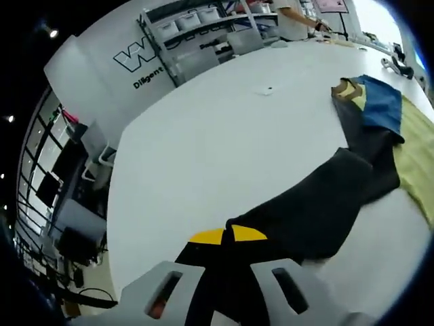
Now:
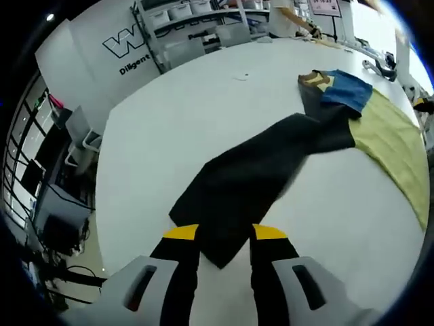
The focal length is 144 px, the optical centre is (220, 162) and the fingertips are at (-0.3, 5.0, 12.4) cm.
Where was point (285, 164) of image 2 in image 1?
[339, 224]
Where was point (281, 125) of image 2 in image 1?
[330, 171]
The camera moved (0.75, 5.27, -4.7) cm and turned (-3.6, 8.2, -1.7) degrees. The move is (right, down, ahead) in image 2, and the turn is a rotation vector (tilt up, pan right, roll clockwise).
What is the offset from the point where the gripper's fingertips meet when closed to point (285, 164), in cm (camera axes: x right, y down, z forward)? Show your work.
Match in image 1: (339, 224)
Lens distortion: too large to triangulate
Depth by eye ~ 14.6 cm
Right of the camera ~ 7.1 cm
Down from the camera ~ 0.1 cm
From the fingertips = (right, down, depth) - fingertips = (7.1, 0.1, 14.6) - (-0.3, 5.0, 12.4) = (7.4, -4.9, 2.2) cm
Would the fingertips close on that exact spot? no
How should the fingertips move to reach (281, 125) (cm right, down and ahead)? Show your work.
Match in image 1: (330, 171)
Lens distortion: too large to triangulate
Depth by eye ~ 17.7 cm
Right of the camera ~ 8.1 cm
Down from the camera ~ -4.9 cm
From the fingertips = (right, down, depth) - fingertips = (8.1, -4.9, 17.7) - (-0.3, 5.0, 12.4) = (8.4, -9.9, 5.3) cm
Would the fingertips close on that exact spot? no
